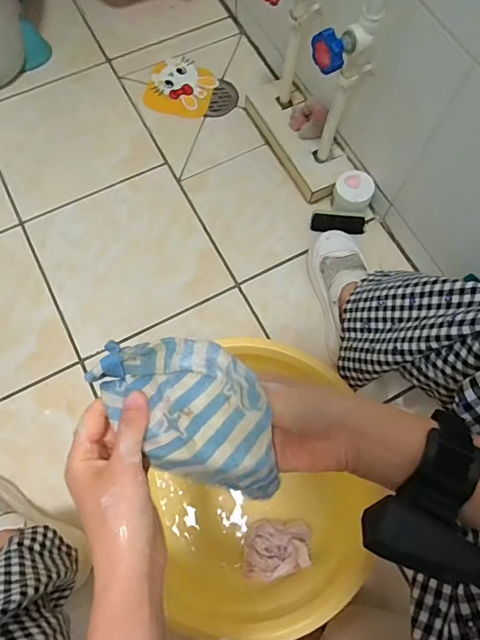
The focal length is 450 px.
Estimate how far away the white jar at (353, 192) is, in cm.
85.9
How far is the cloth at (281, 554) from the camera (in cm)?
66.5
